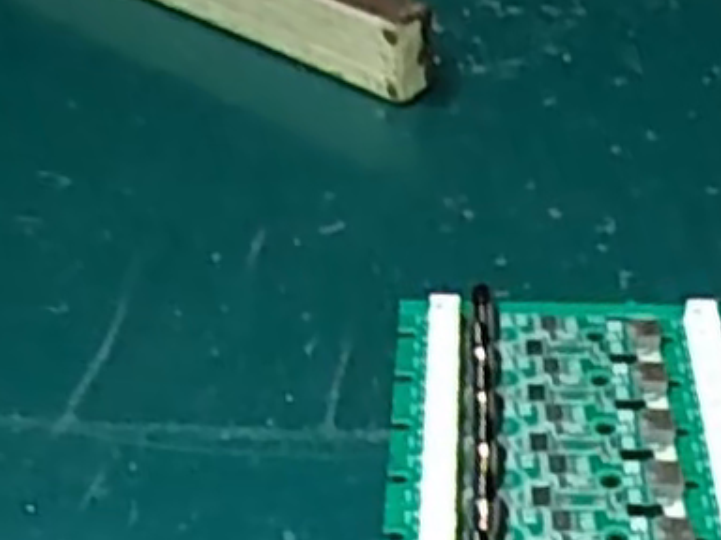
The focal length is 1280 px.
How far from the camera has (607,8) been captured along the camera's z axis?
0.448 meters

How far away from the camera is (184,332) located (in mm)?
321

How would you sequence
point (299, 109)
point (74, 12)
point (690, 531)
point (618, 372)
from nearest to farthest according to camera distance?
point (690, 531) < point (618, 372) < point (299, 109) < point (74, 12)

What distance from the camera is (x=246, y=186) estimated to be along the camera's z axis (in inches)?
14.53

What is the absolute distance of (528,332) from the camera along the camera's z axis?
31.0 centimetres

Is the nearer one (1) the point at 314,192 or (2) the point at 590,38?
(1) the point at 314,192

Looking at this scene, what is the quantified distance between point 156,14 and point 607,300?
212 millimetres

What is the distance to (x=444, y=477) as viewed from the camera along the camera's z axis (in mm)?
269

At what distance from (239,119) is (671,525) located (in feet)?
0.695

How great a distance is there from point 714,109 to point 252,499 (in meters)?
0.204

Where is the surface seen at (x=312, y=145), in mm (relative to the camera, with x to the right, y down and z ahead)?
(-14, -38, 392)

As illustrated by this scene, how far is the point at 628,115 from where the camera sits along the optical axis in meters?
0.392

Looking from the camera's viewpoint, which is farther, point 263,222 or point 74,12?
point 74,12

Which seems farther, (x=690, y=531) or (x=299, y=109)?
(x=299, y=109)

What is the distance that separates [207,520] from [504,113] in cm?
17.6

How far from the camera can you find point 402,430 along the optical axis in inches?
11.28

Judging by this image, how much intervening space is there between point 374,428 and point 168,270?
7.9 cm

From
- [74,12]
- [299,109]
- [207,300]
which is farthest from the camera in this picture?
[74,12]

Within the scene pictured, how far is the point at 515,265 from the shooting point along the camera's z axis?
0.337 metres

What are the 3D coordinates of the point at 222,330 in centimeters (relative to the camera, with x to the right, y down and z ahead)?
(-3.4, 1.5, 32.1)

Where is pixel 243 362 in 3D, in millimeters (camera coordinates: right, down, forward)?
(-28, 22, 310)

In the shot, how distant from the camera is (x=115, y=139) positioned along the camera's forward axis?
388 millimetres

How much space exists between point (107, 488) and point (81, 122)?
0.153 m
